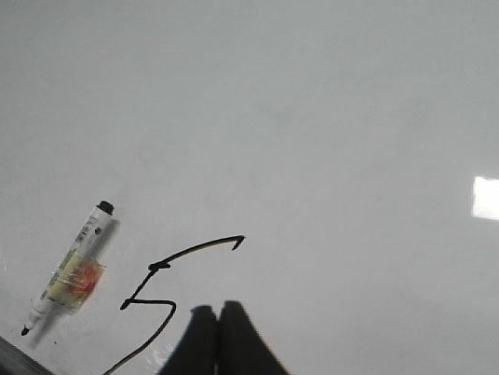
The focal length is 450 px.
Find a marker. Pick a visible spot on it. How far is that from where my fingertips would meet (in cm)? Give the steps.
Where the fingertips would meet: pixel (225, 338), depth ≈ 11.7 cm
Marker: pixel (100, 218), depth ≈ 39.4 cm
Forward = object depth − fingertip depth = 39.4 − 11.7 = 27.7 cm
Right of the fingertips ≈ -10.6 cm
Down from the fingertips ≈ -2.8 cm
Straight-line distance = √(forward² + right² + down²) = √(27.7² + (-10.6)² + (-2.8)²) = 29.8 cm
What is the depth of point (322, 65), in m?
0.361
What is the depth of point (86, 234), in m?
0.390
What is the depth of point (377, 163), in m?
0.306
